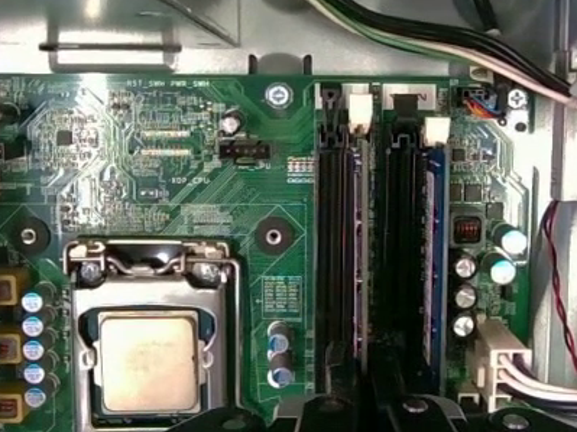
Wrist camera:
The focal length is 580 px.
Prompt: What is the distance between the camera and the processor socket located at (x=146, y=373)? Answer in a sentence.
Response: The distance from the camera to the processor socket located at (x=146, y=373) comes out to 0.174 m.

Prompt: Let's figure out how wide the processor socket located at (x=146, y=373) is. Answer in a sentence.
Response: In reality, the processor socket located at (x=146, y=373) is 0.030 m wide.

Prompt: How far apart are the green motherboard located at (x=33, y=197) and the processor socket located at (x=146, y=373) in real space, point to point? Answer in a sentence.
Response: The distance from the green motherboard located at (x=33, y=197) to the processor socket located at (x=146, y=373) is 0.064 m.

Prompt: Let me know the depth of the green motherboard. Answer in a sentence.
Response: The range from the camera to the green motherboard is 0.175 m.

